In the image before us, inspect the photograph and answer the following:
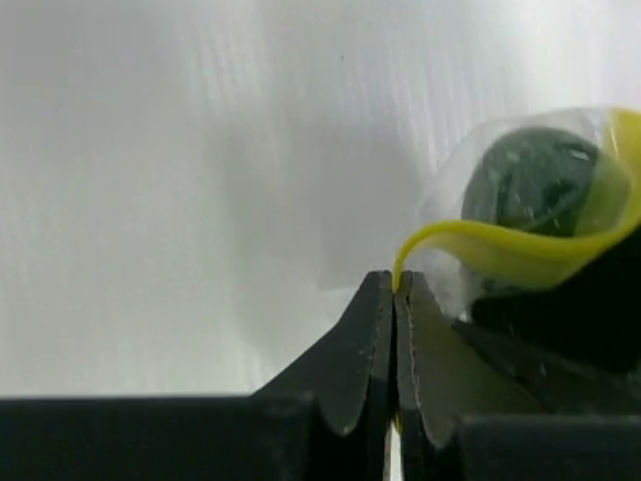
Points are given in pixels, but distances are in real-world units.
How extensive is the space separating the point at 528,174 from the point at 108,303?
0.363 feet

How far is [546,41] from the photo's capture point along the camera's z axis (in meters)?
0.22

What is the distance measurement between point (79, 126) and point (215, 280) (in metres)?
0.05

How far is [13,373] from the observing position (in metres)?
0.17

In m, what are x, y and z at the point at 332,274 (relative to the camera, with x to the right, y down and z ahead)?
(0.004, 0.010, 0.199)

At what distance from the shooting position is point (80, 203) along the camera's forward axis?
0.542ft

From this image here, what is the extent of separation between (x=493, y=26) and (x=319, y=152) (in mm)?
78

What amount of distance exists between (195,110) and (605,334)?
11.6cm

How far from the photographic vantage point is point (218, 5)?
171 millimetres

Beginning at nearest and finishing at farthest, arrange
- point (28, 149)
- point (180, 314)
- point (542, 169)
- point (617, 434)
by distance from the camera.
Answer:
point (617, 434), point (542, 169), point (28, 149), point (180, 314)

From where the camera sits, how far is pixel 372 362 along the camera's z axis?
0.09 metres

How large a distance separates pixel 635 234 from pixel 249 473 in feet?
0.39

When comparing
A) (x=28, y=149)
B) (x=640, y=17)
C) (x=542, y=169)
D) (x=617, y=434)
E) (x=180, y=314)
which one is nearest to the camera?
(x=617, y=434)

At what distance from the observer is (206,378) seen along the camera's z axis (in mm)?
187

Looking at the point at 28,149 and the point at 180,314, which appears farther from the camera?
the point at 180,314

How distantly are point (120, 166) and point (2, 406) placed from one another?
138 millimetres

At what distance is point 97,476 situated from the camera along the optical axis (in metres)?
0.03

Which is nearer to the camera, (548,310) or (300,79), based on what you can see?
(548,310)

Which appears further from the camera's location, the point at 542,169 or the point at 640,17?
the point at 640,17

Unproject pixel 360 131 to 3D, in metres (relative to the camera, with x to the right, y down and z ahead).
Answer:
(0.012, -0.034, 0.195)

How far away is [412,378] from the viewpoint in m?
0.09

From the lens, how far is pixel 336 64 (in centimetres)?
18.8

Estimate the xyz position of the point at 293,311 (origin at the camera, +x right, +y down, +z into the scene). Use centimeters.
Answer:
(-0.8, 2.1, 19.5)
